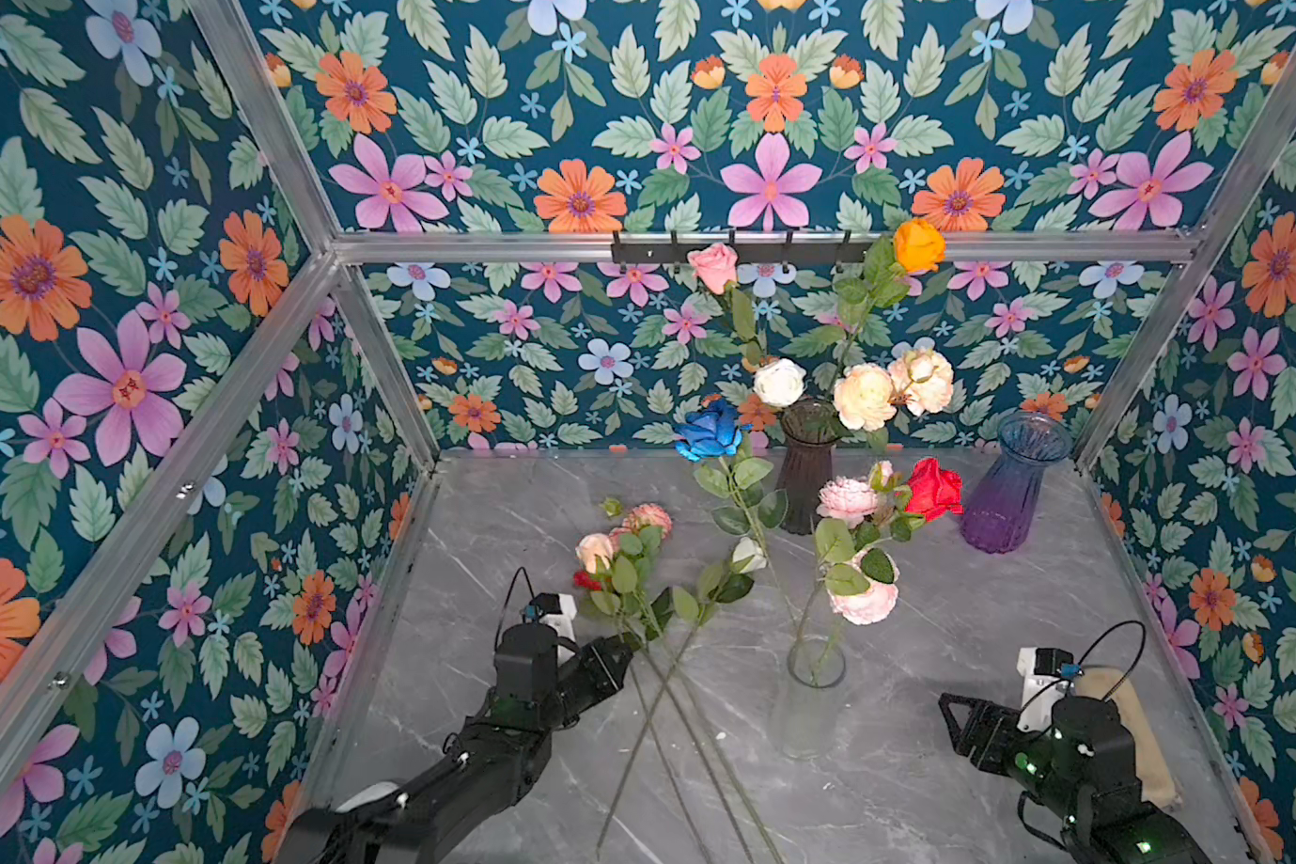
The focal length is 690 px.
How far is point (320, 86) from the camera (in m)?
0.80
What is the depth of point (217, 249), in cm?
76.4
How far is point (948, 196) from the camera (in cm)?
90.9
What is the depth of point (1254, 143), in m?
0.83
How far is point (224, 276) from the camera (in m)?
0.77
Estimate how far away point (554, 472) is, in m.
1.20
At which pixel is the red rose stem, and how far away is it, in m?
(934, 491), 0.595 m
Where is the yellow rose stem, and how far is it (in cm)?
(918, 244), 86.1 cm
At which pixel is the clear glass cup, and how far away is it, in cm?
(815, 672), 79.2 cm
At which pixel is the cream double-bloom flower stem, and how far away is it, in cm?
(867, 395), 77.6 cm
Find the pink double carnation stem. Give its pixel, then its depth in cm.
(860, 579), 64.0 cm
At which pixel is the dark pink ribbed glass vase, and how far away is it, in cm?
(806, 428), 93.0 cm
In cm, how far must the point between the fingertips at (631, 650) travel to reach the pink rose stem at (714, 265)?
49.7
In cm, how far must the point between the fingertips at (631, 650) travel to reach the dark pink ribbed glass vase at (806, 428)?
37.6
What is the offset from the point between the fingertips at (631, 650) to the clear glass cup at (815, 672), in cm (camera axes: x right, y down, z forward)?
22.6, 0.6, -10.4
